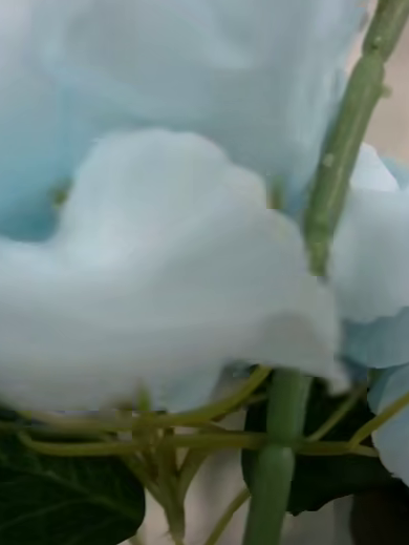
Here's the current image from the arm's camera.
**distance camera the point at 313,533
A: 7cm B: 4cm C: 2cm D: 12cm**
D: 12cm

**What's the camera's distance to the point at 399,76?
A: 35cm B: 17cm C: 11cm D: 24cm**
C: 11cm

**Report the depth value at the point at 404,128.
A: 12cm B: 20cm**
A: 12cm

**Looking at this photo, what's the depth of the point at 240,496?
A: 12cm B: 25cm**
A: 12cm

